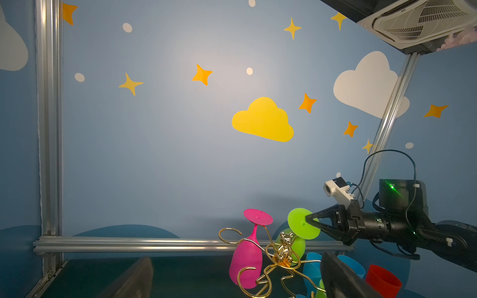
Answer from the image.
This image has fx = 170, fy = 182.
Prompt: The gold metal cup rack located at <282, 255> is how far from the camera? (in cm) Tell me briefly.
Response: Roughly 29.8 cm.

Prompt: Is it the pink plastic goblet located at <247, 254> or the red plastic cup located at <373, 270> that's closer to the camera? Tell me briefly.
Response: Should be the pink plastic goblet.

